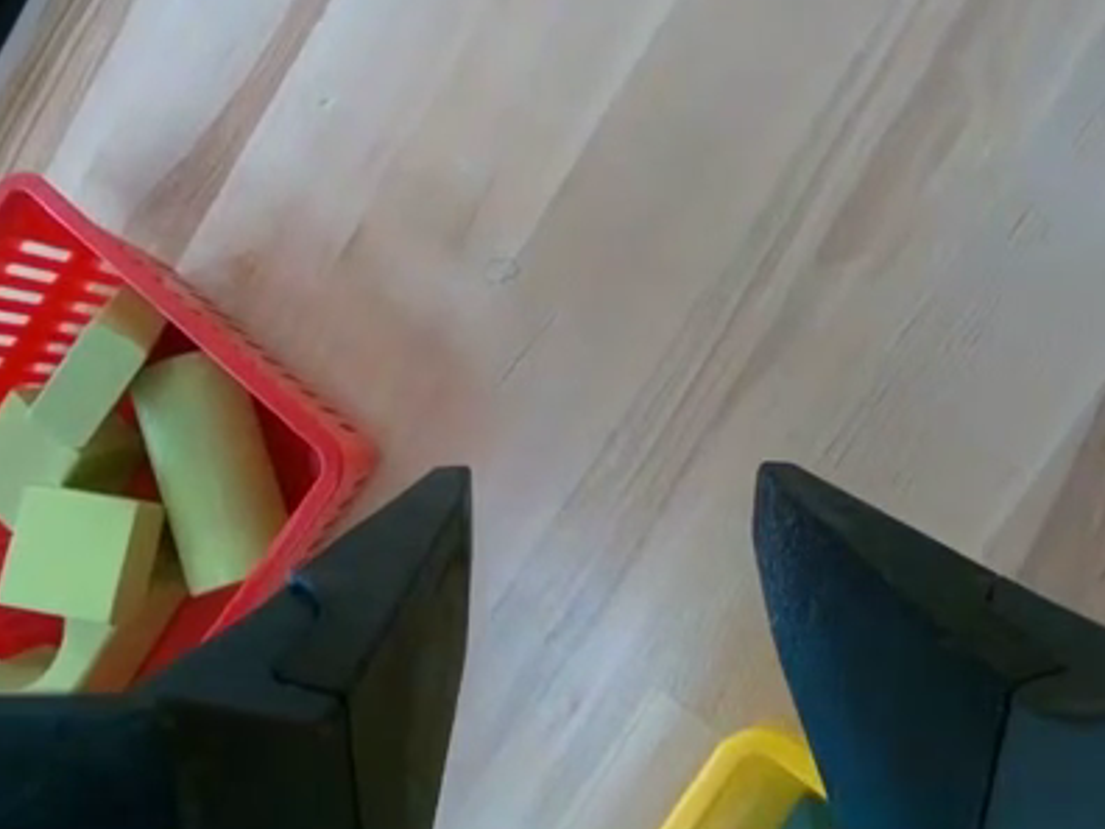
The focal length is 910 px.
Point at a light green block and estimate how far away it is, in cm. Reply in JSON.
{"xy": [85, 386], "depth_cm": 22.3}
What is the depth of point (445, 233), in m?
0.24
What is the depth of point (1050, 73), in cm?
20.8
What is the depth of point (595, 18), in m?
0.24
